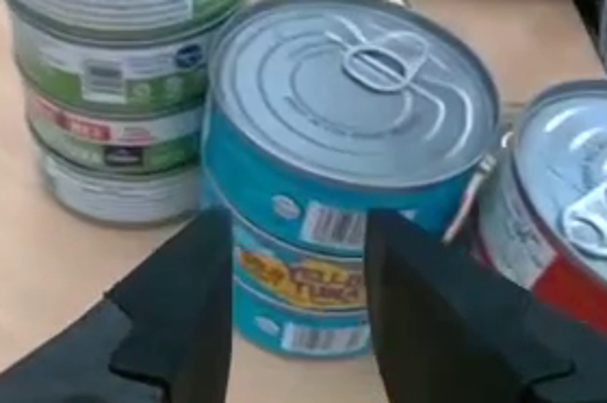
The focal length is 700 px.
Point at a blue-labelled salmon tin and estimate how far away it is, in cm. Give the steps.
Pixel: (350, 122)
Opposite edges: (211, 91), (480, 159)
Span in the image = √((480 − 211)² + (159 − 91)²) = 277 px
True span ≈ 7.6 cm
Depth = focal length × true span / span in the image = 700 × 7.6 / 277 = 19.2 cm
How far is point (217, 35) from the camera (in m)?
0.21
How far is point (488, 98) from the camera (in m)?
0.21
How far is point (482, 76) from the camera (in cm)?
21.6
